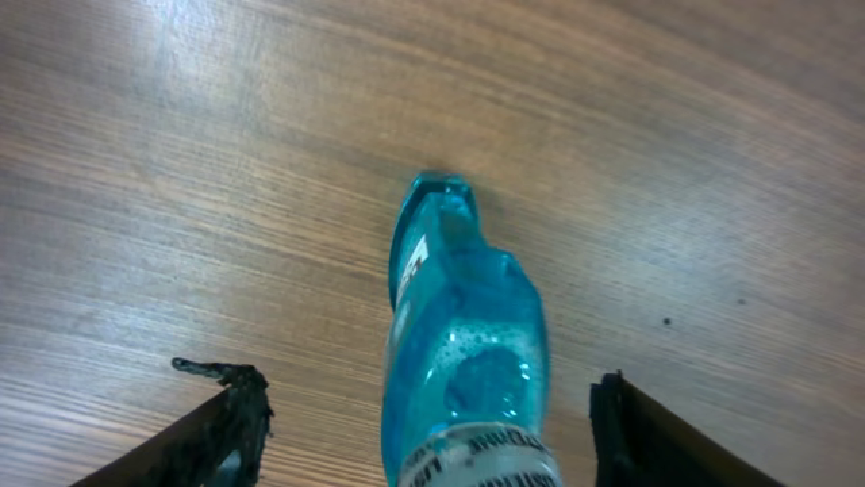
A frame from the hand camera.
What 3D move, in the hand's own frame, puts the fingertips on the blue bottle? No need to be exact.
8 millimetres to the right / 13 millimetres up / 0 millimetres forward.
